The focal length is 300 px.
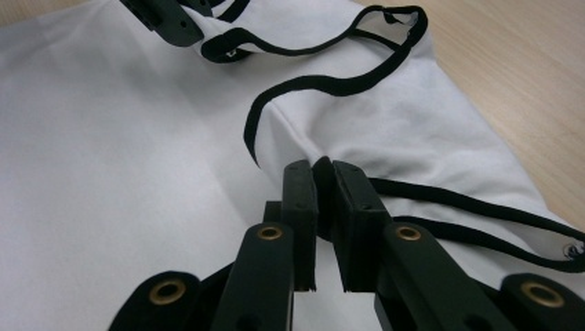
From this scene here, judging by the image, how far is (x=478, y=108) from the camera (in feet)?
0.679

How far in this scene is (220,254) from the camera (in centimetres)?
14.1

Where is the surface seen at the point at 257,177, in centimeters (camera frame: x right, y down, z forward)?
(-1.9, 0.6, 16.3)

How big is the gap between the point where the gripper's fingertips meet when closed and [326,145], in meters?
0.065

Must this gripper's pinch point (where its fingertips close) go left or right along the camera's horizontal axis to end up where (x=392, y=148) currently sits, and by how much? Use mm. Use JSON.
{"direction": "right", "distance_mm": 50}

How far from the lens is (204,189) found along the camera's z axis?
0.157m

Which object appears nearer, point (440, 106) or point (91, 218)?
point (91, 218)

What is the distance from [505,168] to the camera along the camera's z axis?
0.171 meters

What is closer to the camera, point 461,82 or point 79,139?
point 79,139

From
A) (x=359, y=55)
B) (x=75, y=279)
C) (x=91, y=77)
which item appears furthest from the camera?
(x=359, y=55)

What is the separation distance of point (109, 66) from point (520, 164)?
10.40 inches

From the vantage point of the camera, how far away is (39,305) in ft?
0.410

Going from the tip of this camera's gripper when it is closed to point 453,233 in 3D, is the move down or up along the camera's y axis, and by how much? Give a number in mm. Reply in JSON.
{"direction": "down", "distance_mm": 26}

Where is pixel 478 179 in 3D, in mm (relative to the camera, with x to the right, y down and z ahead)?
(104, 8, 166)

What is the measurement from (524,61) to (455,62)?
61mm

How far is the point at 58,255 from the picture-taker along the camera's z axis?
135 mm

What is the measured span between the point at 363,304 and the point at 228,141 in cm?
10.9

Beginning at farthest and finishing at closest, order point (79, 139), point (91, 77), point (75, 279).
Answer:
point (91, 77) > point (79, 139) > point (75, 279)

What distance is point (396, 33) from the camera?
23.6 cm

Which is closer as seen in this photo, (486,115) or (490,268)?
(490,268)

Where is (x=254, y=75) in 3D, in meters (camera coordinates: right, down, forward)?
(-0.025, -0.061, 0.202)

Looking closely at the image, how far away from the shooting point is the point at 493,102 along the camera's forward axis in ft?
0.694

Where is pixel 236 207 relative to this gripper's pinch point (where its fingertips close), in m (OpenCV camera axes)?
(-0.037, 0.015, 0.041)

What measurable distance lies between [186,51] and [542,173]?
0.801 ft

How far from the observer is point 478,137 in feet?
0.608

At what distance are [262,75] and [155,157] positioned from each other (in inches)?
3.46

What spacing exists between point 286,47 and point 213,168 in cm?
10.8
